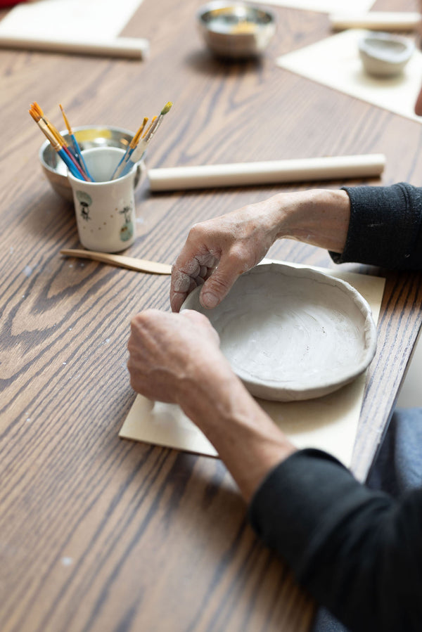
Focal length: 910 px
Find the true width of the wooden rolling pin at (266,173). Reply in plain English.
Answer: Approximately 27 mm.
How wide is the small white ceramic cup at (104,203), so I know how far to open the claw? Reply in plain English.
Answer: It's about 68 mm across.
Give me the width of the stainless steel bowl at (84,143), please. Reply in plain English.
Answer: Around 122 mm, I'd say.
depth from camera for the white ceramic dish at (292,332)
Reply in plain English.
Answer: 943 mm, roughly.
